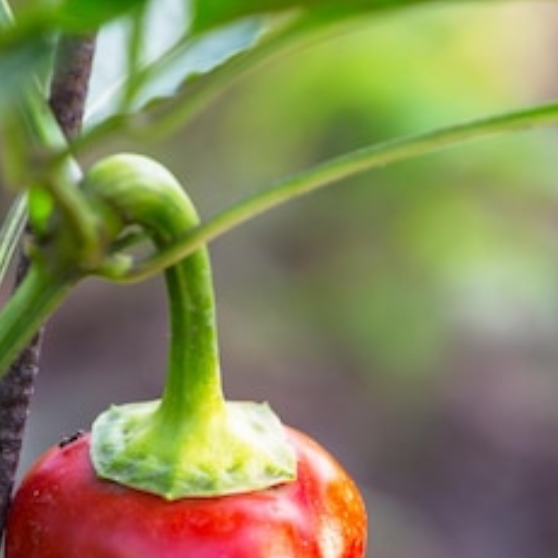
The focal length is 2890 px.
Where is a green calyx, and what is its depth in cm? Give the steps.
Pixel: (194, 385)
Endpoints: (138, 155), (208, 493)
Size in pixels = sqrt((208 - 138)^2 + (493 - 155)^2) = 345 px
Physical size: about 4.7 cm
Depth = focal length * physical size / size in pixels = 2890 * 4.7 / 345 = 39.4 cm
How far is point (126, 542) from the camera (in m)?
0.389
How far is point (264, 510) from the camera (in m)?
0.396
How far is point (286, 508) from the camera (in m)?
0.399
